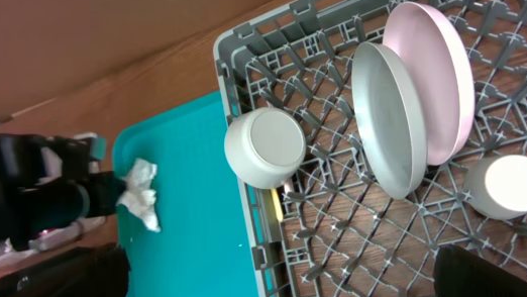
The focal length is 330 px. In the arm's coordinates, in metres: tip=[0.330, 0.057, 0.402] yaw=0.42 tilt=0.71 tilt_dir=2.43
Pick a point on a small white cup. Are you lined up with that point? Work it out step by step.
Small white cup: at (509, 184)
Spot straight below the gripper: (378, 219)
Error right in the image ≈ 0.137 m
Error up in the image ≈ 0.040 m
Image right, in the arm's axes = (cos(yaw), sin(yaw)) = (cos(0.42), sin(0.42)) = (0.913, 0.408)
Image up, in the arm's axes = (-sin(yaw), cos(yaw)) = (-0.408, 0.913)
Move = error right * image right + error up * image up = 0.137 * (0.913, 0.408) + 0.040 * (-0.408, 0.913) = (0.109, 0.092) m
Target = tip + move = (0.330, 0.057) + (0.109, 0.092) = (0.439, 0.149) m
Distance to move = sqrt(0.109^2 + 0.092^2) = 0.143 m
Lined up (within 0.02 m)? 0.143 >= 0.02, so no
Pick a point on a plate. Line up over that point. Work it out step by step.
Plate: at (421, 35)
Spot straight below the gripper: (378, 219)
Error right in the image ≈ 0.065 m
Error up in the image ≈ 0.205 m
Image right, in the arm's axes = (cos(yaw), sin(yaw)) = (cos(0.42), sin(0.42)) = (0.913, 0.408)
Image up, in the arm's axes = (-sin(yaw), cos(yaw)) = (-0.408, 0.913)
Move = error right * image right + error up * image up = 0.065 * (0.913, 0.408) + 0.205 * (-0.408, 0.913) = (-0.024, 0.214) m
Target = tip + move = (0.330, 0.057) + (-0.024, 0.214) = (0.306, 0.271) m
Distance to move = sqrt((-0.024)^2 + 0.214^2) = 0.215 m
Lined up before moving (within 0.02 m)? 0.215 >= 0.02, so no
